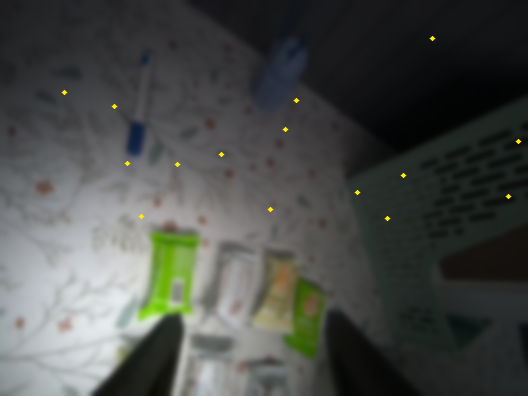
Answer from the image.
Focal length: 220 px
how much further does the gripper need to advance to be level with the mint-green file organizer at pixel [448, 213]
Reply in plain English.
17.9 centimeters forward.
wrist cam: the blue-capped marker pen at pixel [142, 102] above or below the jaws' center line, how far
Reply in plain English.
Nudge it 6.2 centimeters up.
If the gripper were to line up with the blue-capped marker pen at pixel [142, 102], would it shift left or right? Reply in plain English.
Easy: left.
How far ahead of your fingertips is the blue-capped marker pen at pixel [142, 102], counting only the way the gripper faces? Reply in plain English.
About 23.7 centimeters.
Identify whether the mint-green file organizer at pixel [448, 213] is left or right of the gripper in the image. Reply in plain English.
The mint-green file organizer at pixel [448, 213]? right.
